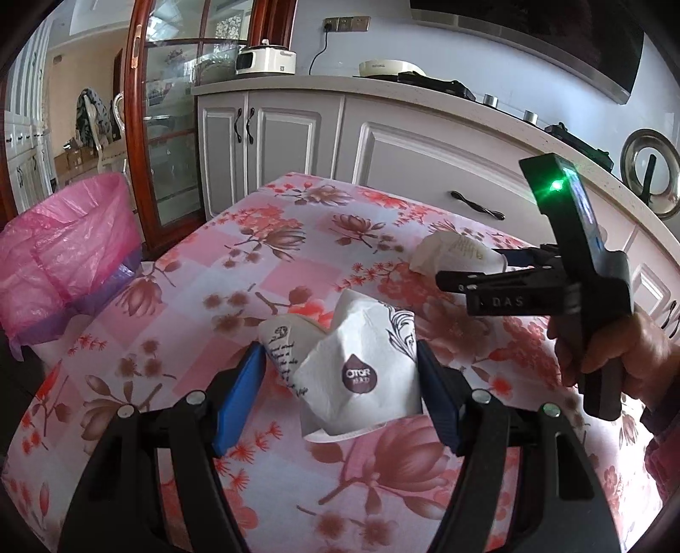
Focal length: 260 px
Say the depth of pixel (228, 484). Approximately 9.8 centimeters.
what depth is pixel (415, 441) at Approximately 13.0 centimeters.
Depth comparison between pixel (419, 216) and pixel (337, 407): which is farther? Pixel (419, 216).
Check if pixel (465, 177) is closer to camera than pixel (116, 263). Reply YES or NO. NO.
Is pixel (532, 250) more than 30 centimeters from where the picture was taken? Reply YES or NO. NO.
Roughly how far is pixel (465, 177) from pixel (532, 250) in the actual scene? Approximately 33.4 centimeters.
